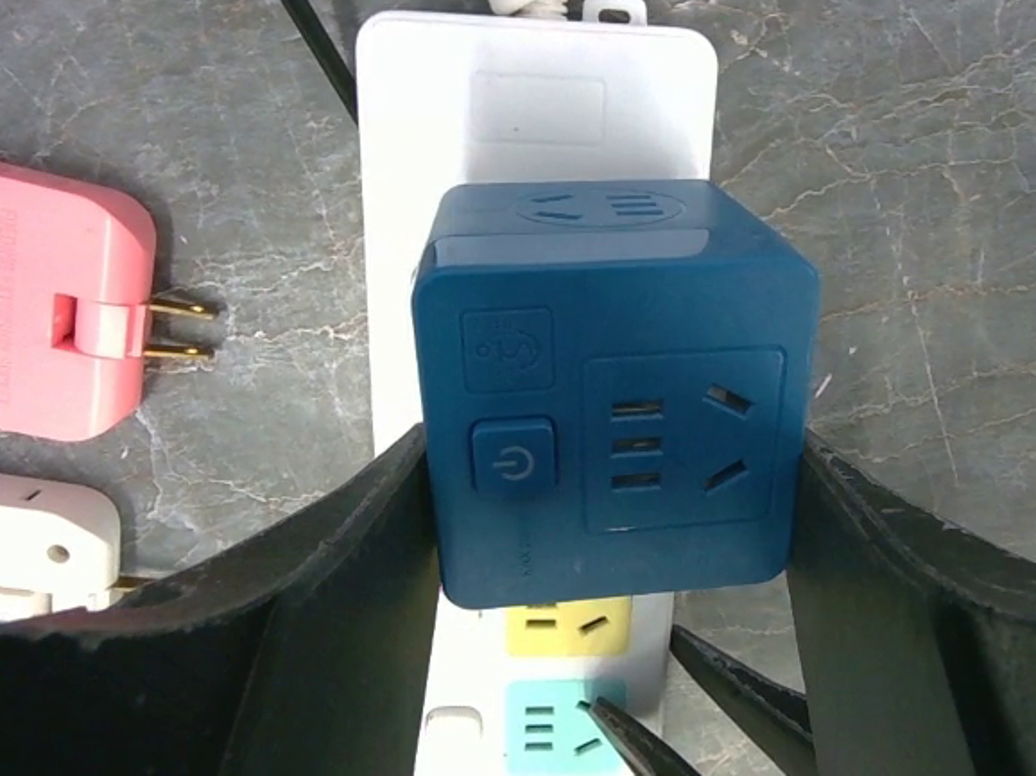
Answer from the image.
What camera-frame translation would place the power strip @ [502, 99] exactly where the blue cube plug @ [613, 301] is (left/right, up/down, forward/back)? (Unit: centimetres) right by 2.3 centimeters / down by 4.4 centimeters / back by 4.8 centimeters
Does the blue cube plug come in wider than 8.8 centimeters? no
